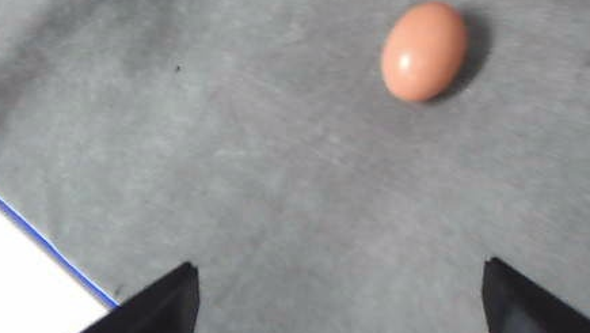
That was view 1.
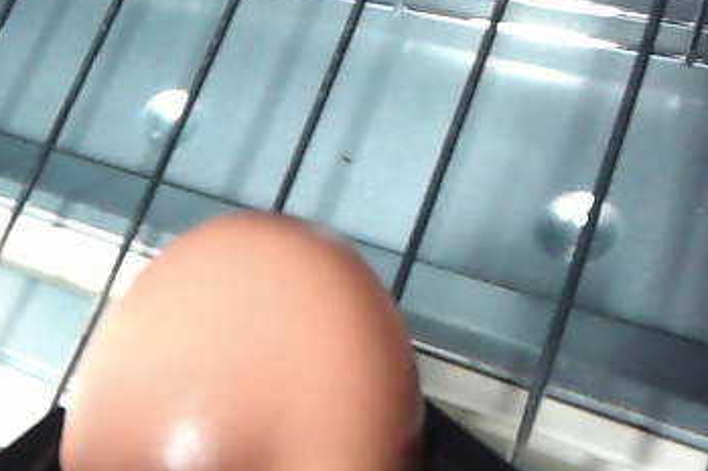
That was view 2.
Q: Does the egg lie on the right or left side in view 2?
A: Left
